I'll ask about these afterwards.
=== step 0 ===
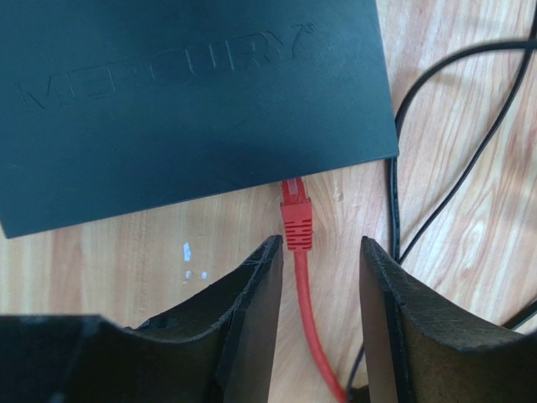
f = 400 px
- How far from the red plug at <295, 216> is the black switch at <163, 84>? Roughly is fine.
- It's about 7 cm.
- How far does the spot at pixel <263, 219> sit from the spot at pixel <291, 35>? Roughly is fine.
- My estimate is 8 cm.
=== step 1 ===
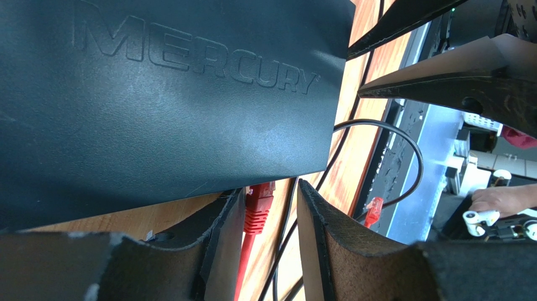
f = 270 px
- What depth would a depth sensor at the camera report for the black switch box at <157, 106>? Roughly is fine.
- 8 cm.
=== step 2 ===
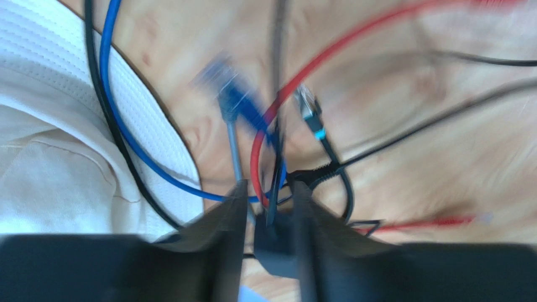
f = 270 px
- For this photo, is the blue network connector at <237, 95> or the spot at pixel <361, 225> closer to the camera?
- I'd say the blue network connector at <237, 95>.
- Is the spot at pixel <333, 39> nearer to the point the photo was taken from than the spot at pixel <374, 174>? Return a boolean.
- true
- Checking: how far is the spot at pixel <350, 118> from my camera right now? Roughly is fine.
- The camera is 21 cm from the spot at pixel <350, 118>.
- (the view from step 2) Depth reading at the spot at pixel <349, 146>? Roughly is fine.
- 23 cm from the camera.
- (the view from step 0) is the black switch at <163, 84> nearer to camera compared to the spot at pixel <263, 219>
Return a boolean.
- true
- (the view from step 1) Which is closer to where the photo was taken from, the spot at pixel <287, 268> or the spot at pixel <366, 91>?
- The spot at pixel <366, 91>, it seems.
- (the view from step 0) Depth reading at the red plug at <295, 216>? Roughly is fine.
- Depth: 17 cm.
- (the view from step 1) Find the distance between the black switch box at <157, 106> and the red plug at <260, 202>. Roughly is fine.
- Straight line: 8 cm.
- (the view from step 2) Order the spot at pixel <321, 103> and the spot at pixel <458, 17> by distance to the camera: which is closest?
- The spot at pixel <458, 17> is nearer the lens.
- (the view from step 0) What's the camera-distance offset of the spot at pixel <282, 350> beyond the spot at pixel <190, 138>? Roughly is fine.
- By about 5 cm.
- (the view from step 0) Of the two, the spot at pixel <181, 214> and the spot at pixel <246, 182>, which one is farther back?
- I think the spot at pixel <181, 214>.
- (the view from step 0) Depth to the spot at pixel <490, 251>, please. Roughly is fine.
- Approximately 19 cm.
